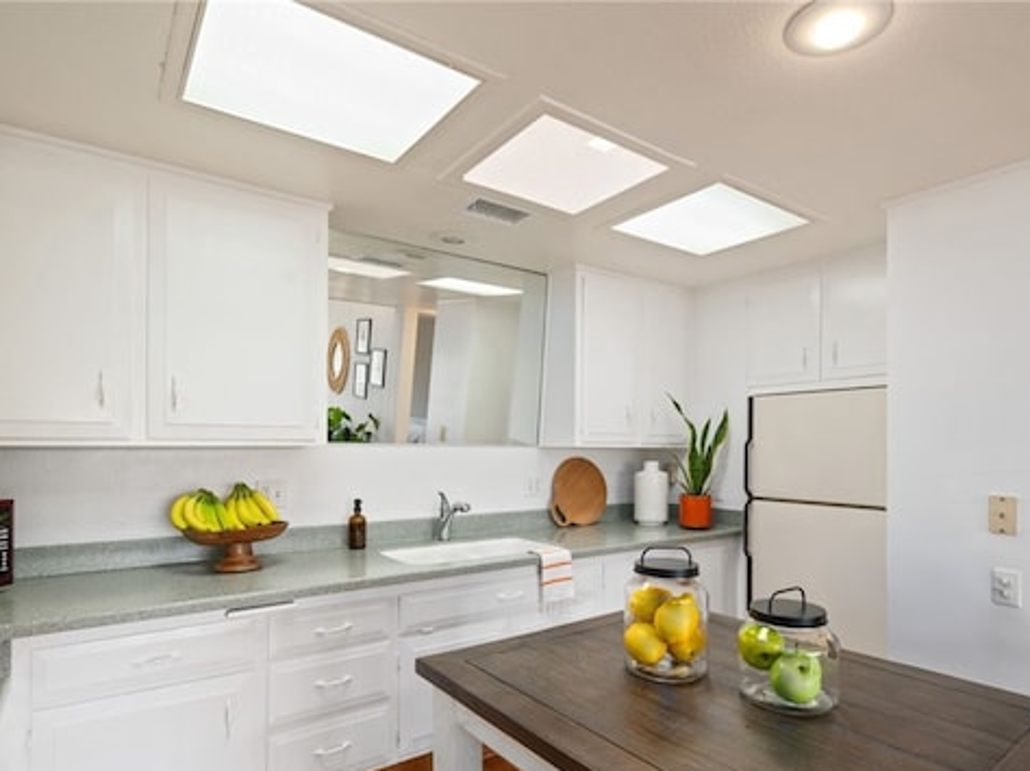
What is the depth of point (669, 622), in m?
1.252
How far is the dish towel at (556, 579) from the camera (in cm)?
267.4
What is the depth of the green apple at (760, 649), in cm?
113.3
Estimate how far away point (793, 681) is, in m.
1.078
